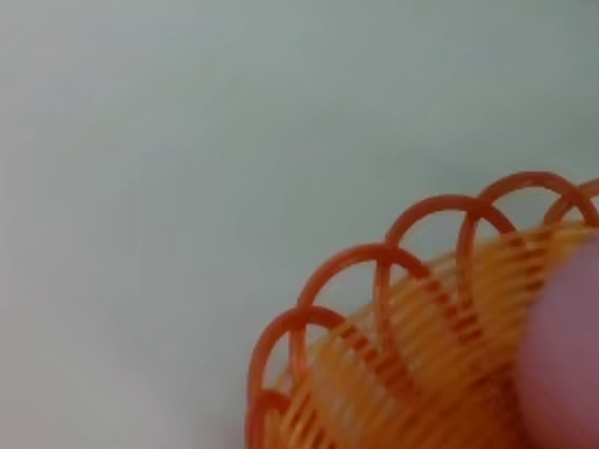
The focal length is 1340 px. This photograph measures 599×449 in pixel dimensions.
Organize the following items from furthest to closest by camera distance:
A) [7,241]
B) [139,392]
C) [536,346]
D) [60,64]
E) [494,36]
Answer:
[494,36], [60,64], [7,241], [139,392], [536,346]

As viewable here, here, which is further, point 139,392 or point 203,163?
point 203,163

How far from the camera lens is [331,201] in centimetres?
40.3

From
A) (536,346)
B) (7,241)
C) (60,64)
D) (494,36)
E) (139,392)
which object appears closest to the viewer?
(536,346)

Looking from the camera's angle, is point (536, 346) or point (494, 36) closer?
point (536, 346)

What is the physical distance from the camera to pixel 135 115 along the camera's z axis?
44.1cm

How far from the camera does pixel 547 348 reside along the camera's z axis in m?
0.274

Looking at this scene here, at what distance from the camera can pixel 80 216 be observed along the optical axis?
38.4cm

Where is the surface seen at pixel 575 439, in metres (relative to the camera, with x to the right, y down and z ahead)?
(0.056, 0.043, 0.270)

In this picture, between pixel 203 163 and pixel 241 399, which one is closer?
pixel 241 399

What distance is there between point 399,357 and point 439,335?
1.3cm

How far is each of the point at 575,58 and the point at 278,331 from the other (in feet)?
0.934

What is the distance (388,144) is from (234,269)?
0.311 ft

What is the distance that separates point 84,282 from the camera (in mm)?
356

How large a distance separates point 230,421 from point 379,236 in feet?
0.309

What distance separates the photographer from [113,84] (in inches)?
18.07

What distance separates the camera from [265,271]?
0.367 metres

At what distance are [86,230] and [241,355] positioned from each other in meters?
0.070

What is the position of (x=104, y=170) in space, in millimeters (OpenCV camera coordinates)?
(-58, -16, 408)

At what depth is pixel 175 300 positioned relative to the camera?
13.87 inches

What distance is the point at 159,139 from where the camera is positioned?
1.402 ft

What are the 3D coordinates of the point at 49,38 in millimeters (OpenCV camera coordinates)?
(-88, -67, 486)

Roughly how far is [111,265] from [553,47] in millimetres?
236
